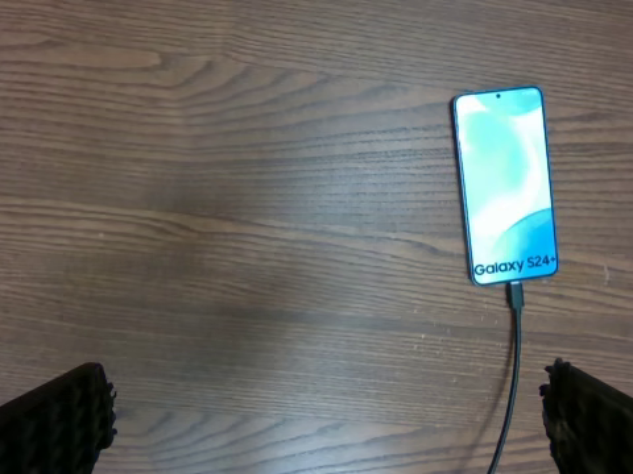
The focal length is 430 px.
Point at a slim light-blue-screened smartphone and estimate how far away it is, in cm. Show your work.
Position in the image: (499, 116)
Edge pixels: (496, 91), (516, 279)
Size in the image = sqrt((516 - 496)**2 + (279 - 91)**2) = 189 px
Physical size ~ 15.5 cm
Depth = focal length * physical size / size in the image = 430 * 15.5 / 189 = 35.3 cm
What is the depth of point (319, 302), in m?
0.35
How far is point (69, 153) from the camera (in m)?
0.33
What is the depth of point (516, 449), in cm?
37.4
